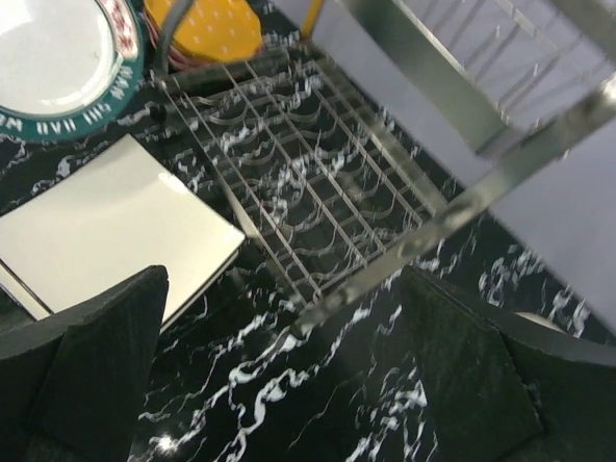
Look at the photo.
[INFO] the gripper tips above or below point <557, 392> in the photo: above
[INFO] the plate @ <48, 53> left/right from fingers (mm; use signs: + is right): -243
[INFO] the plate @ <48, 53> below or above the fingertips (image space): above
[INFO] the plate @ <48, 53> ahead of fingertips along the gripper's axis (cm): 32
